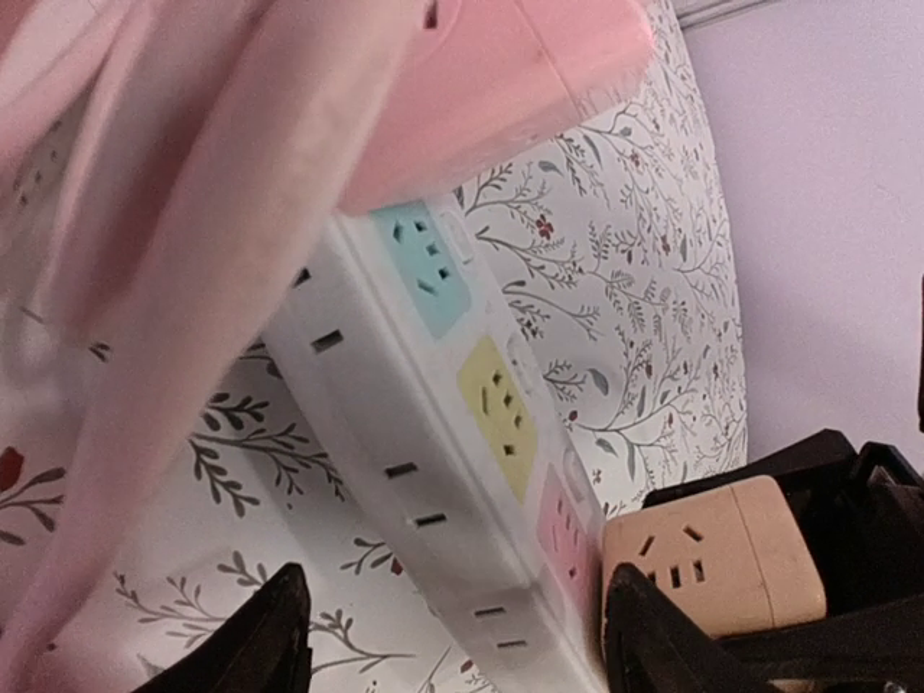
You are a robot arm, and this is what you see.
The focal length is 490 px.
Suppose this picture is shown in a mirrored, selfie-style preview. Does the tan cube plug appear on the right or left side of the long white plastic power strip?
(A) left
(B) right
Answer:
(A) left
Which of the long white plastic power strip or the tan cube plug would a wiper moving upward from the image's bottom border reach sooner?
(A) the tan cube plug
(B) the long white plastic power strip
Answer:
(A) the tan cube plug
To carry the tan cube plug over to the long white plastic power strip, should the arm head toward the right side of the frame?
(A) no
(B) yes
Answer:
(A) no
